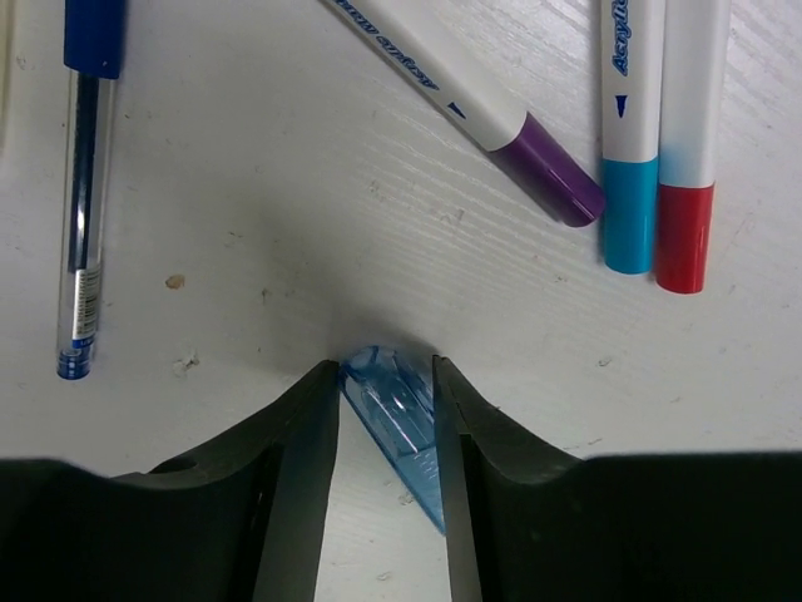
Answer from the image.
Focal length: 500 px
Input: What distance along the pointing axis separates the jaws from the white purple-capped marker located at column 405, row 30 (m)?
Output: roughly 0.029 meters
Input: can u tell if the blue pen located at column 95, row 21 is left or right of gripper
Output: left
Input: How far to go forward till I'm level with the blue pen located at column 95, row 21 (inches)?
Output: roughly 1.0 inches
